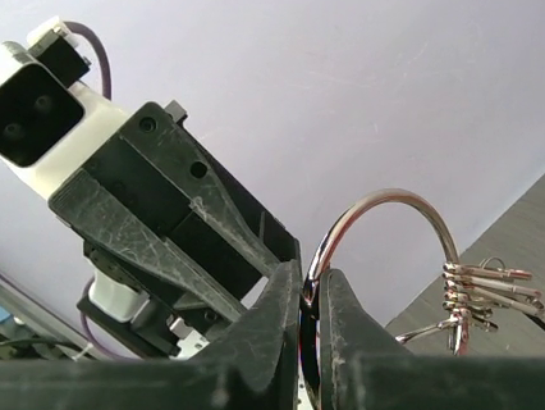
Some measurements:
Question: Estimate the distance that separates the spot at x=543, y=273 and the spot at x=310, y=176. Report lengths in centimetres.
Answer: 38.2

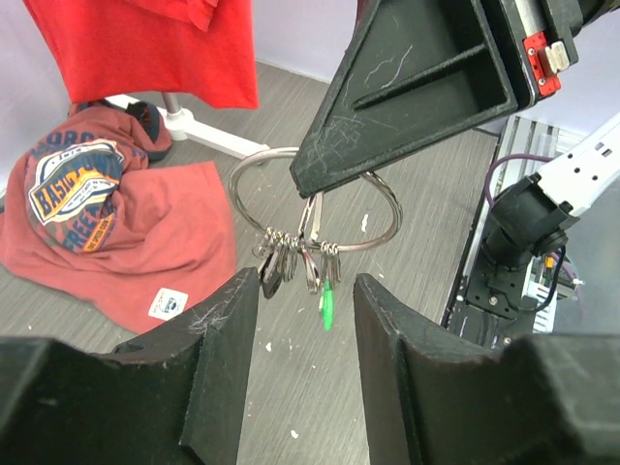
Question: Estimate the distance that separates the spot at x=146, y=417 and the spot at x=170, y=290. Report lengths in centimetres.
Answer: 49.2

